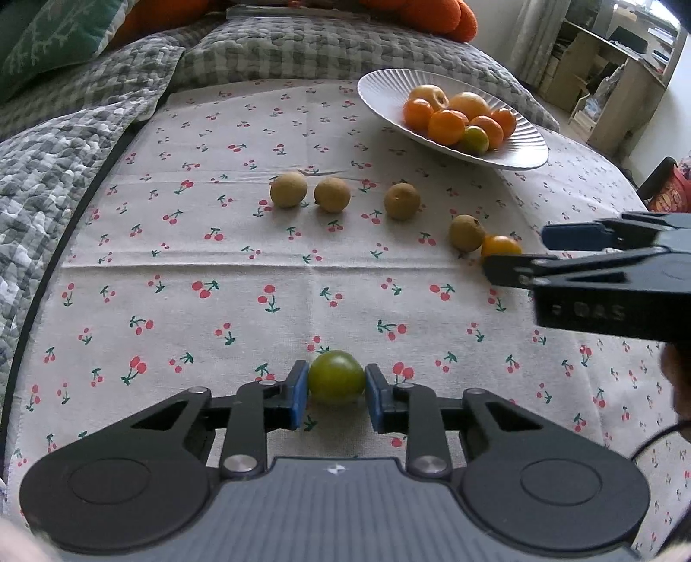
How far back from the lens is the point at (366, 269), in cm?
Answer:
About 21.0 cm.
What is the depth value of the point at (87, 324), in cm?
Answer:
About 16.7 cm.
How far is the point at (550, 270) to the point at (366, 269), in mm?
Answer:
About 118 mm.
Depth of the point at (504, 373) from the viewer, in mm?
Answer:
About 179 mm.
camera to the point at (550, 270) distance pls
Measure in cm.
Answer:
About 12.0 cm.
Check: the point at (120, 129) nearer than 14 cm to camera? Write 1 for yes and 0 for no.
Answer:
0
